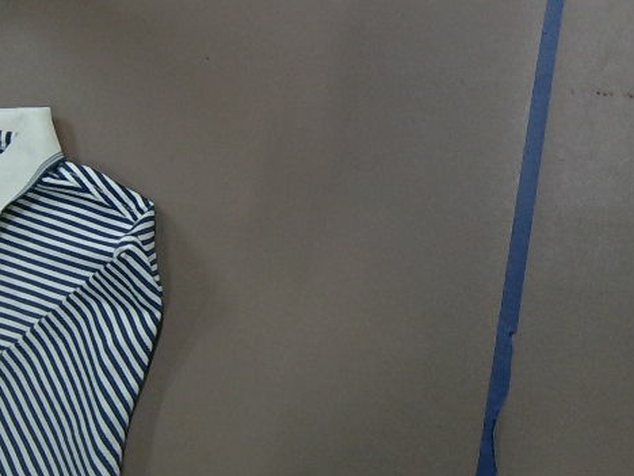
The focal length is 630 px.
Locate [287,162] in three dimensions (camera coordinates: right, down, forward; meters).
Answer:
(-0.018, -0.047, 0.387)

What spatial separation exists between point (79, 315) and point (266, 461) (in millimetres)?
143

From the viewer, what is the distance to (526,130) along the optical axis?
35.9 centimetres

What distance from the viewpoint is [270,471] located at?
338 mm

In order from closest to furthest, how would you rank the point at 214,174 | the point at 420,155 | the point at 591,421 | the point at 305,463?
the point at 591,421, the point at 305,463, the point at 420,155, the point at 214,174

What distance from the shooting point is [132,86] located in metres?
0.427

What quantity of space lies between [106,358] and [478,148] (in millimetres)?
248

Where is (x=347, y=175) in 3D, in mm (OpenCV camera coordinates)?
(18, -37, 376)

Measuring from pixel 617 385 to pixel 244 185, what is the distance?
0.238 metres

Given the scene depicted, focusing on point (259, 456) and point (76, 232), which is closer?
point (259, 456)

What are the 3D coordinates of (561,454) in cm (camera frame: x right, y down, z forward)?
(12.3, 10.9, 30.9)

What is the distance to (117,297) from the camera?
1.239ft

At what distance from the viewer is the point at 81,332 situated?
1.244ft

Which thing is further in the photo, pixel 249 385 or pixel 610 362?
pixel 249 385

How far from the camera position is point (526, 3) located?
1.252 feet

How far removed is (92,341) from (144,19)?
0.221 meters

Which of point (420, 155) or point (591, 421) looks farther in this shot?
point (420, 155)

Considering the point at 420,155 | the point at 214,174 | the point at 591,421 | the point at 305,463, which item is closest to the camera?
the point at 591,421

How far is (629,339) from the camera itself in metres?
0.316

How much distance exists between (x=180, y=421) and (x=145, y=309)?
0.221 feet

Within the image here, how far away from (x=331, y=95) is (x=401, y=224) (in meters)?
0.096

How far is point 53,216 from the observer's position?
40.8 cm

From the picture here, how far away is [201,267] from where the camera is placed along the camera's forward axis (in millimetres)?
381
